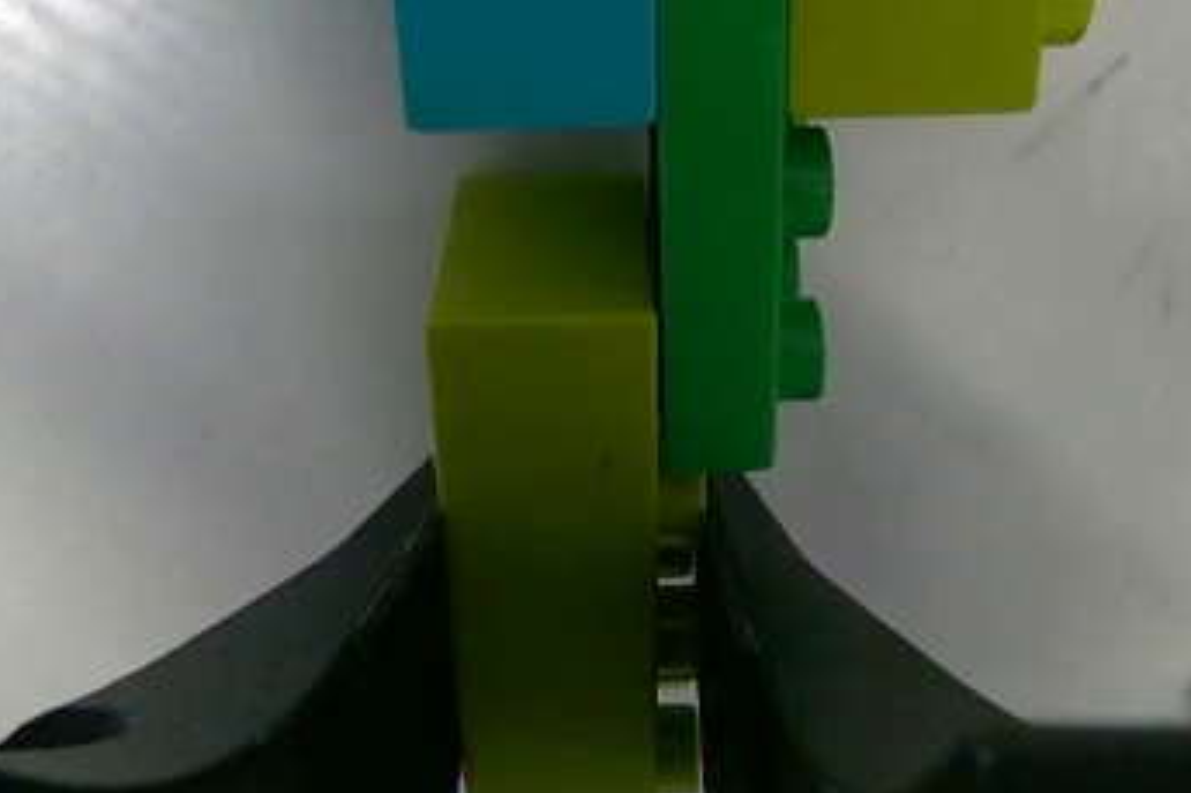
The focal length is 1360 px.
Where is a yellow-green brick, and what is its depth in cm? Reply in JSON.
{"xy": [541, 316], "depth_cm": 11.1}
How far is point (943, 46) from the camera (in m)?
0.105
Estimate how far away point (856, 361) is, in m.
0.160
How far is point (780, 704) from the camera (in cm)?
8.1
